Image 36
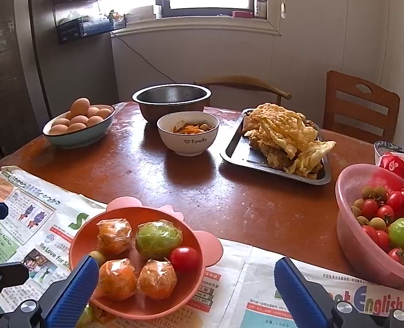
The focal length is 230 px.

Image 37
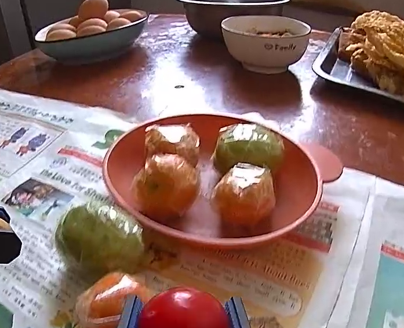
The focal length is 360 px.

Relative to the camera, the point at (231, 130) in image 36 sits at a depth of 0.528m.
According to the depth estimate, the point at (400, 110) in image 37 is 0.369m from the camera.
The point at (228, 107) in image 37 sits 0.368m from the camera.
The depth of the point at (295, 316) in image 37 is 0.176m.
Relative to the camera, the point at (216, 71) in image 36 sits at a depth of 1.148m.
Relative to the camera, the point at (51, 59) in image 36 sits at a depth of 0.721m.
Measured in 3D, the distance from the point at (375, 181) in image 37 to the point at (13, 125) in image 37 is 0.370m.
